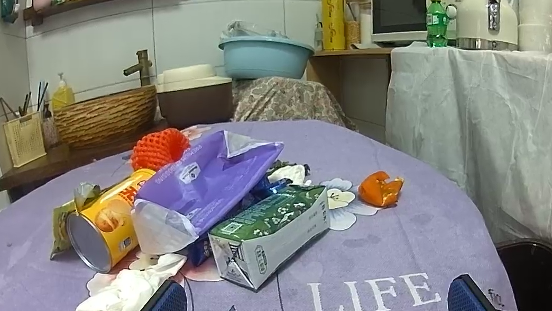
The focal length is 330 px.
1. Which direction, as seen by the camera, would carry the orange peel at (380, 190) away from the yellow can at (108, 227) rather than toward it: right or left?
right
2. In a mirror-image copy of this picture, where would the yellow can at (108, 227) be relative to the orange peel at (380, 190): right or left?
right
